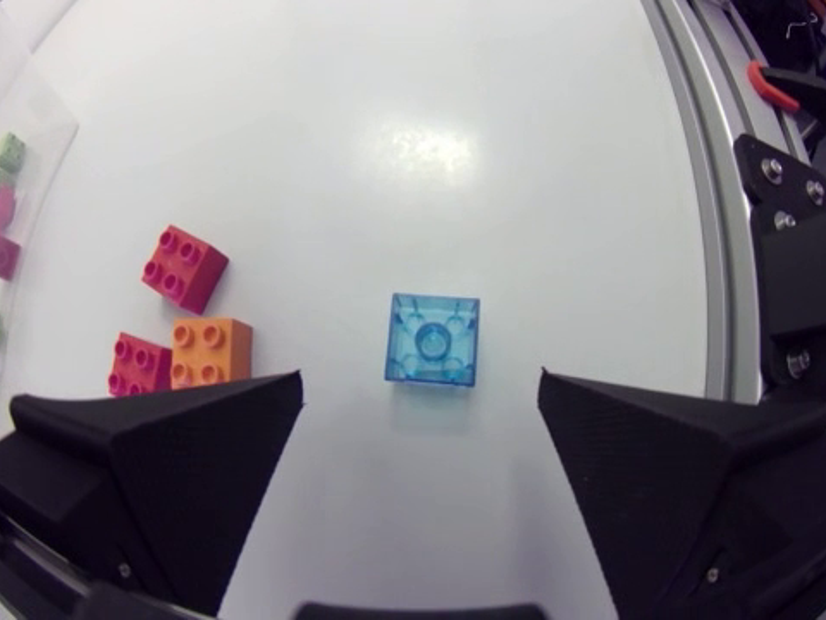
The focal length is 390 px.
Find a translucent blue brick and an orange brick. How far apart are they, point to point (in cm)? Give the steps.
Translucent blue brick: pixel (432, 321), depth ≈ 14.0 cm
Orange brick: pixel (212, 341), depth ≈ 14.3 cm
Difference across the image ≈ 9.0 cm
Depth difference = 14.3 − 14.0 = 0.3 cm
Distance = √(difference across the image² + depth difference²) = √(9.0² + 0.3²) = 9.0 cm
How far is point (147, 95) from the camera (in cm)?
22.0
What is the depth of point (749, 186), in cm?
12.5
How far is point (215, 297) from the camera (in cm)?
16.9
